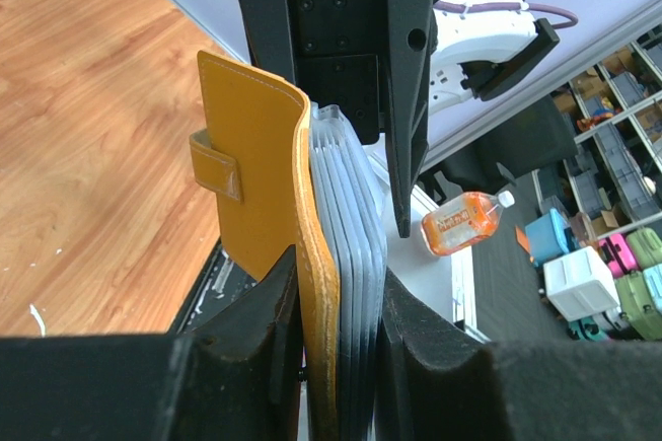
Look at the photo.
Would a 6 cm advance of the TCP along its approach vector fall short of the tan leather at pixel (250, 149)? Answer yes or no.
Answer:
no
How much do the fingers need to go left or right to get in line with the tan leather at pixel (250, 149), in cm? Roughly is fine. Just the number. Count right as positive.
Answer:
-3
